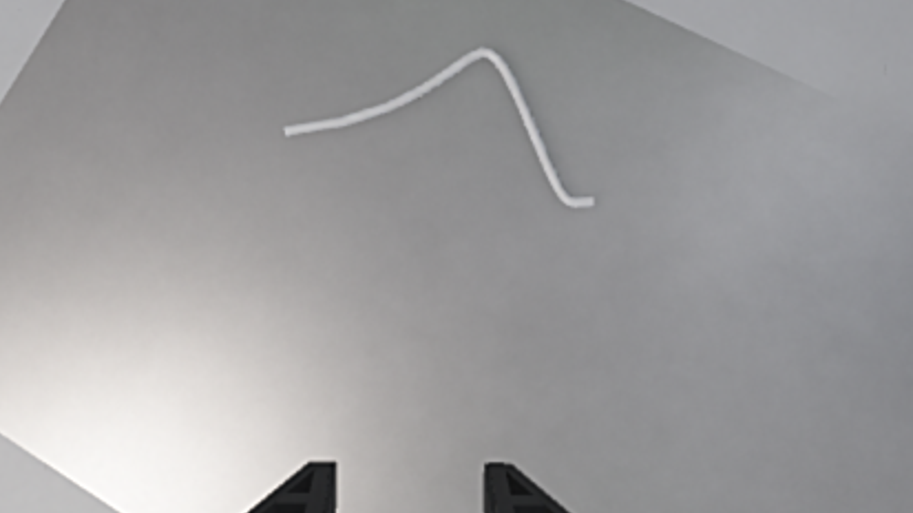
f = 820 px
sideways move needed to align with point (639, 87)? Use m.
right by 0.114 m
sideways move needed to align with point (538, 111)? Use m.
right by 0.063 m
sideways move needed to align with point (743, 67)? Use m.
right by 0.164 m
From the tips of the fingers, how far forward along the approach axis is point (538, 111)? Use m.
0.252 m
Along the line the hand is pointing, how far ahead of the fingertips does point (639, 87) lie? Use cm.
25.3 cm
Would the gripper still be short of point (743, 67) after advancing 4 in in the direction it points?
yes
